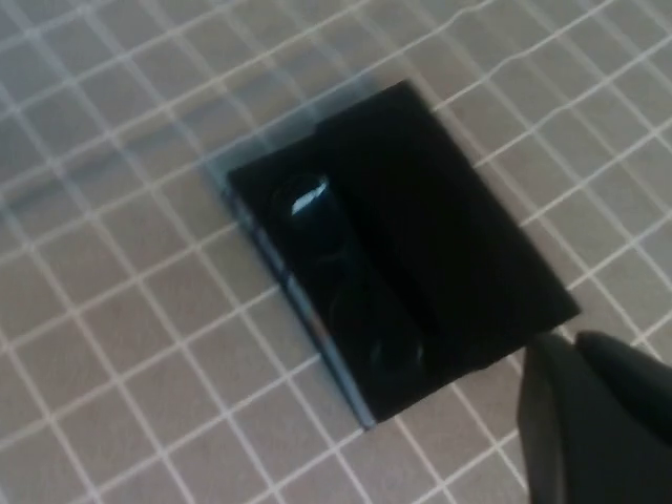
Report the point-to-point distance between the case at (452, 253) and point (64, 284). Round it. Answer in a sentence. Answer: I'd say 22 cm.
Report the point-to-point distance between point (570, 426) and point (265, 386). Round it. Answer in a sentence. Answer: I'd say 28 cm.
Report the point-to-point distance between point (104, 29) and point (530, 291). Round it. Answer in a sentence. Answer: I'd say 31 cm.
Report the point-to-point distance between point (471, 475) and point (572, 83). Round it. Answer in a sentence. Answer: I'd say 27 cm.
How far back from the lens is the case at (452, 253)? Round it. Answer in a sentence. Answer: The camera is 35 cm from the case at (452, 253).
